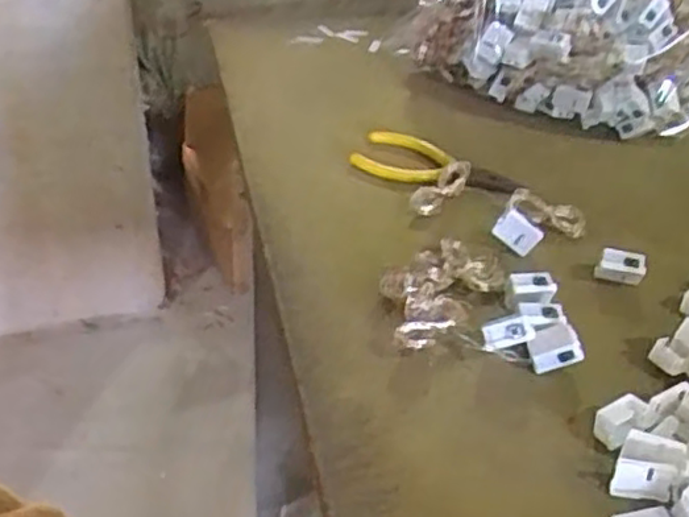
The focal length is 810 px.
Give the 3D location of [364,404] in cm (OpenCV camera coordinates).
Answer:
(1.0, 7.2, 40.1)

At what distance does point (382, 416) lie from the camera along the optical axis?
0.397 m

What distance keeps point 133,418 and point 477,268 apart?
3.186 feet

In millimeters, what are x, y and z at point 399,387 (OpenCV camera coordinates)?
(28, 66, 413)

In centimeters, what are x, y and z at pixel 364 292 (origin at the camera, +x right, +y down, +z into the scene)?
(1.1, 1.9, 46.8)

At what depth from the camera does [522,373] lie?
42.4cm

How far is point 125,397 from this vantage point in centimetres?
133.5

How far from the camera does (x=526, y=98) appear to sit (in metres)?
0.606

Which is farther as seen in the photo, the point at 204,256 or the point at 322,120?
the point at 204,256

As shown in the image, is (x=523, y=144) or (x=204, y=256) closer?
(x=523, y=144)

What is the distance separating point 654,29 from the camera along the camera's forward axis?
0.567 metres

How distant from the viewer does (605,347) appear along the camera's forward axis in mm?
444

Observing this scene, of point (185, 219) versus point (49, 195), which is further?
point (185, 219)

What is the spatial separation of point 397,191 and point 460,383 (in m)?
0.166

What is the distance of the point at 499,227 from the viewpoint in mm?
488

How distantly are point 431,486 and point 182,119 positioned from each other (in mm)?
1144

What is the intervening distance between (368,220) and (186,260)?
1.037 metres

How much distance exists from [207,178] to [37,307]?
0.375 m

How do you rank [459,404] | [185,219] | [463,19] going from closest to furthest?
[459,404] < [463,19] < [185,219]

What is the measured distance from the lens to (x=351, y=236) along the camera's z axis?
0.506 meters

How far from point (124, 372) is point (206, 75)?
508 millimetres

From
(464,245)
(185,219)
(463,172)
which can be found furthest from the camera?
(185,219)

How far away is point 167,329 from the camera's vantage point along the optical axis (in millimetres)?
1422
